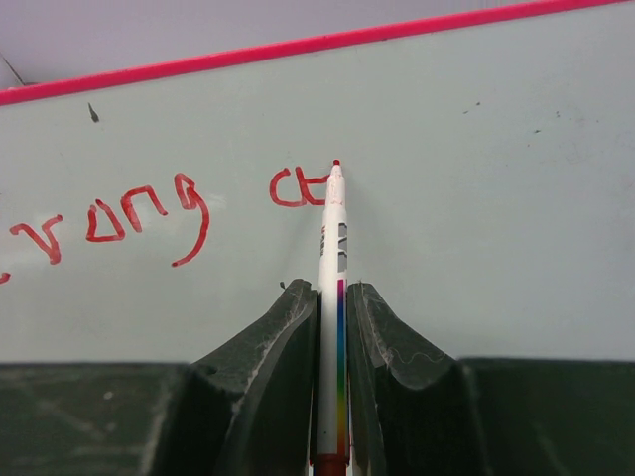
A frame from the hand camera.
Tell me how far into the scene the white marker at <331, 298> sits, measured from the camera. 134 mm.
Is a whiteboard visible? Yep.
